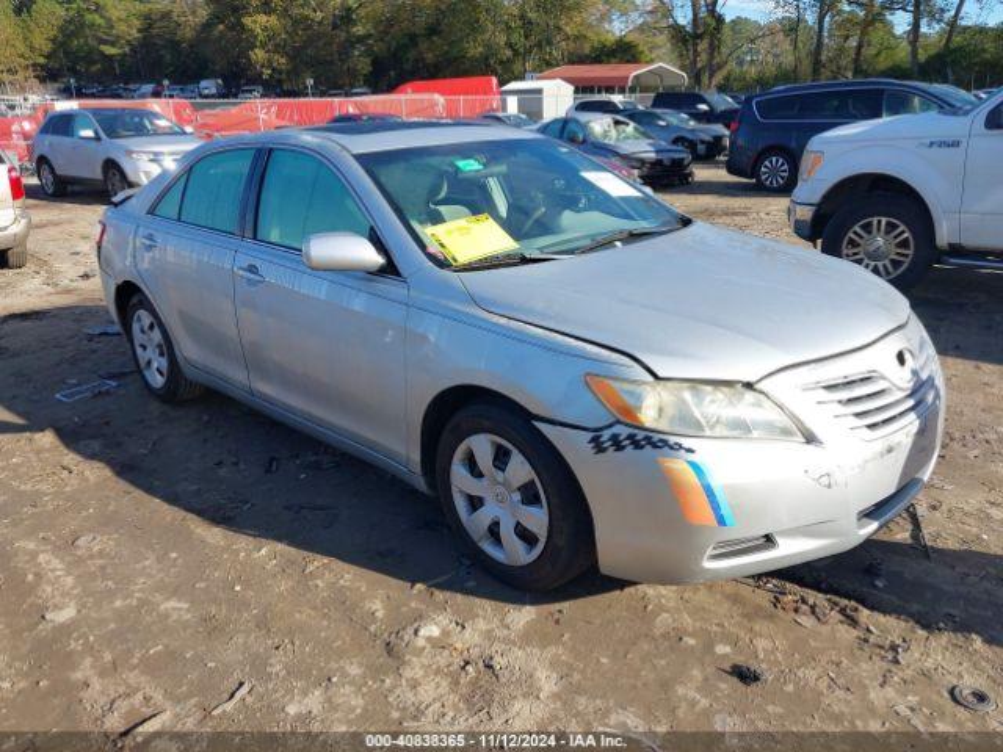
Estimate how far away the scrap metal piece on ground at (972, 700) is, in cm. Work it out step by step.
Edge pixels: (949, 692), (996, 703)
Real size ≈ 14.7 cm
Size in pixels = √((996 - 949)² + (703 - 692)²) = 48 px
Focal length ≈ 850 px
Depth = focal length × real size / size in pixels = 850 × 14.7 / 48 = 260.3 cm
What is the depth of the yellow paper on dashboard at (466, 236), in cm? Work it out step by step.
Edge pixels: (424, 230), (518, 248)
Real size ≈ 38.8 cm
Size in pixels = √((518 - 424)² + (248 - 230)²) = 96 px
Depth = focal length × real size / size in pixels = 850 × 38.8 / 96 = 343.5 cm
